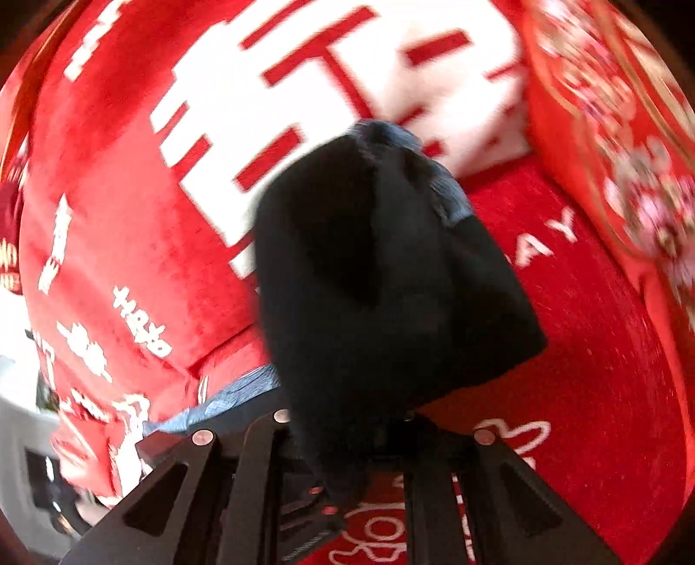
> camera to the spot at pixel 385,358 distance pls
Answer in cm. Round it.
7 cm from the camera.
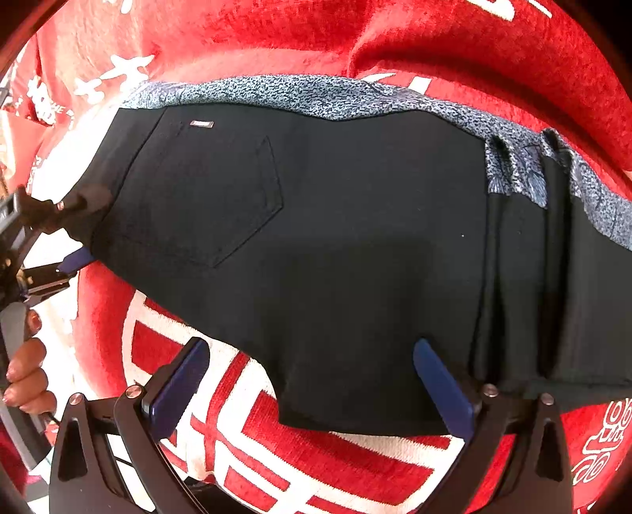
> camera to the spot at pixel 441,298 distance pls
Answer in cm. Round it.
11 cm from the camera.
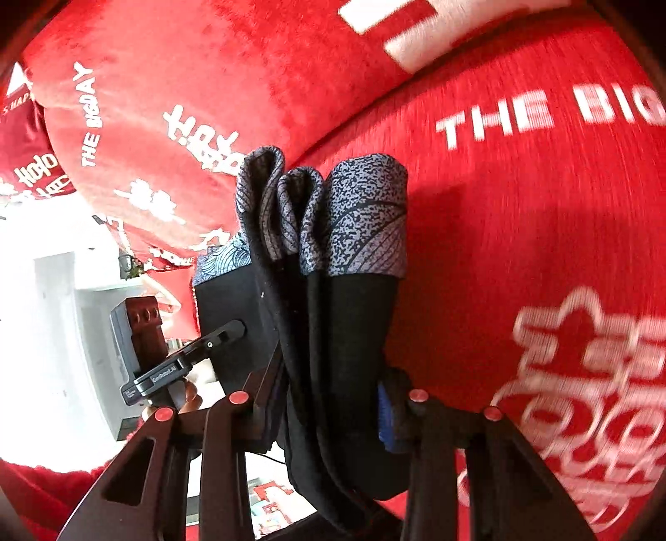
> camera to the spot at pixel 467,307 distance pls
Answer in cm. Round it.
15 cm from the camera.
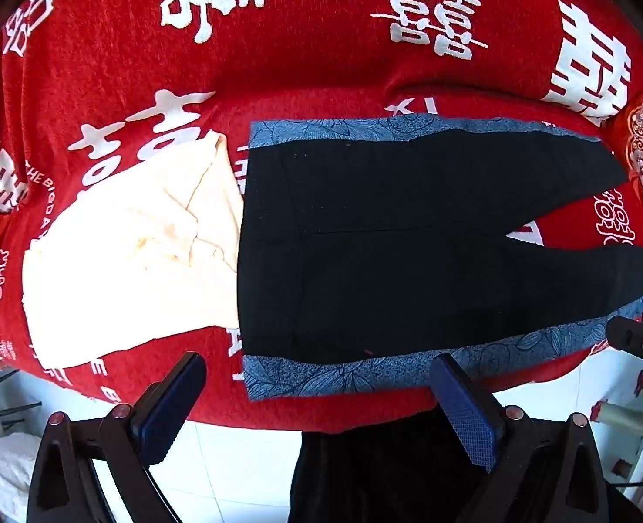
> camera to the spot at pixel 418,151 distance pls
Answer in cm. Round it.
33 cm from the camera.
